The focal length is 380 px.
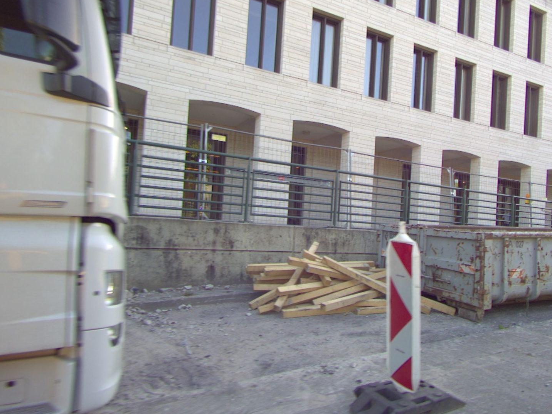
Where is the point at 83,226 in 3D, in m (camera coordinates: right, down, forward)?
(-1.09, 0.11, 2.23)

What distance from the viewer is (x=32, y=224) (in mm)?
2092

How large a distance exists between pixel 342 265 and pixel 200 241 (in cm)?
250

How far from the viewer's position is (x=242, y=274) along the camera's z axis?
276 inches

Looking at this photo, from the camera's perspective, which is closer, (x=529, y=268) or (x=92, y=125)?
(x=92, y=125)

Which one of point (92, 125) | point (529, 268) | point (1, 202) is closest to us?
point (1, 202)

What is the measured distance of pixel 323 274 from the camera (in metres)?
6.21

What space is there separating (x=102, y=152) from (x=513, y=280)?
5.91m

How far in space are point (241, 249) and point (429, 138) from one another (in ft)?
39.5

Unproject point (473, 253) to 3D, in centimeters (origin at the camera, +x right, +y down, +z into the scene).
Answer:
(282, 64, 526)

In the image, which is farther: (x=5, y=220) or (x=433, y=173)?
(x=433, y=173)

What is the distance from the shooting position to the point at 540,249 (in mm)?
5804

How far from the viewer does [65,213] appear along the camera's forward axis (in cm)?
212

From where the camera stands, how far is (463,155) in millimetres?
17972

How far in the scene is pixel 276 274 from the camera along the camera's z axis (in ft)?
21.4

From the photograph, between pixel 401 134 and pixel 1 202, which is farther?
pixel 401 134

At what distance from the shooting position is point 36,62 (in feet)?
6.86

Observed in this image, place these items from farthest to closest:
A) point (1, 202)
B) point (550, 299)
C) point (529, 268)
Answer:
point (550, 299)
point (529, 268)
point (1, 202)

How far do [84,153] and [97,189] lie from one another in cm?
20

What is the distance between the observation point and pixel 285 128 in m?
13.3

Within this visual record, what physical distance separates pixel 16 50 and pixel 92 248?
102 centimetres

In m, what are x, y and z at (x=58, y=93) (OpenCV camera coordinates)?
(-1.15, -0.58, 2.11)

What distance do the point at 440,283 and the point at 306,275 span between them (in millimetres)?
2183
